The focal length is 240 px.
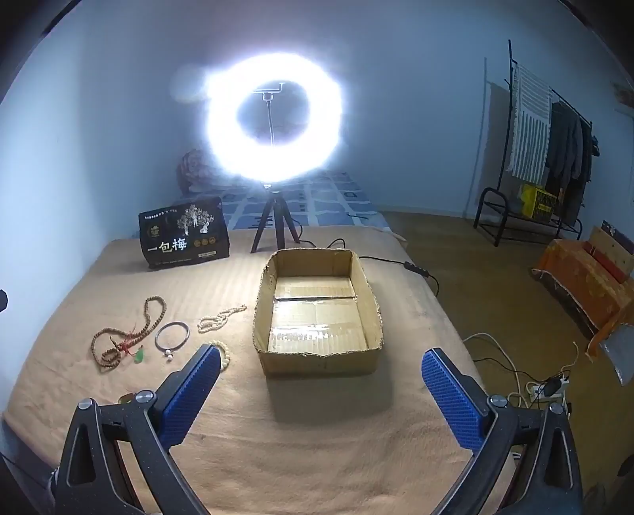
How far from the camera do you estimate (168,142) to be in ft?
3.117

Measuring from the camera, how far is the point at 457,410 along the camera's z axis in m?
0.070

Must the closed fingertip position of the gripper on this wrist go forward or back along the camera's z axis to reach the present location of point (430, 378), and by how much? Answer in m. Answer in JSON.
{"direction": "back", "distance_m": 0.033}

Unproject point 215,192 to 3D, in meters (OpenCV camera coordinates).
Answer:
(-0.541, -0.433, 1.148)

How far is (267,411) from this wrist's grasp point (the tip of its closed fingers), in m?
0.217

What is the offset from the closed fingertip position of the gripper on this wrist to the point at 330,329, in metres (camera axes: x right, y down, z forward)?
(0.019, 0.053, 0.271)

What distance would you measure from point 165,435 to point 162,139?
4.346ft

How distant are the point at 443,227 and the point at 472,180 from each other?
24.28 inches

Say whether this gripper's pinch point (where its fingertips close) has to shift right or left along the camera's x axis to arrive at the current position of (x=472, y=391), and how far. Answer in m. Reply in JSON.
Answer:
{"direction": "right", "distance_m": 0.055}

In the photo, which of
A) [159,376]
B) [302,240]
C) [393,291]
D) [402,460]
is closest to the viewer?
[402,460]

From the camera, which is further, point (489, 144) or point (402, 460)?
point (489, 144)

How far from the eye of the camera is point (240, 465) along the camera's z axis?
0.213 meters

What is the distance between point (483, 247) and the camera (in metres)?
1.462

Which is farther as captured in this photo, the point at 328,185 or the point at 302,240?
the point at 328,185

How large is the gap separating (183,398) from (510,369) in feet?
3.265

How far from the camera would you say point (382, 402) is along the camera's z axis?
0.292 m

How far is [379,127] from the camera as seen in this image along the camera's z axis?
1.524 meters

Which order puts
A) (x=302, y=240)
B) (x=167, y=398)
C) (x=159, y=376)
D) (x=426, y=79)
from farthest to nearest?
(x=426, y=79) > (x=302, y=240) > (x=159, y=376) > (x=167, y=398)

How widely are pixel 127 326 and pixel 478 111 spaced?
2476 millimetres

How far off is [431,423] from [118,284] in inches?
28.91

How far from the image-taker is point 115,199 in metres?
0.648

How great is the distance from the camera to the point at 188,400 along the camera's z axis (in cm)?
7.3

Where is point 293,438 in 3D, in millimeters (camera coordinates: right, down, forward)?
(-31, 201, 250)

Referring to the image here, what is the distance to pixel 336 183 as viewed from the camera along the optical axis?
4.324 ft

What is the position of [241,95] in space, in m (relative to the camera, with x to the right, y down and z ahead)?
(-0.160, -0.375, 0.388)

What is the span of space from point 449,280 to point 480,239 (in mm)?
777

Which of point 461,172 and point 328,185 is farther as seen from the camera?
point 461,172
